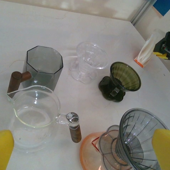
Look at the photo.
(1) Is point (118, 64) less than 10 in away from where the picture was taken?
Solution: No
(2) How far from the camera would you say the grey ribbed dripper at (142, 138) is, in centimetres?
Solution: 25.1 cm
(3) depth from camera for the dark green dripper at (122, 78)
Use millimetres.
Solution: 458 mm
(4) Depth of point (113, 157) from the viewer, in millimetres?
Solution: 246 mm
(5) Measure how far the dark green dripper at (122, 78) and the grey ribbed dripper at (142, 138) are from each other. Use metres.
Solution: 0.239 m
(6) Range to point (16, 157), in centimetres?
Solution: 26.3 cm
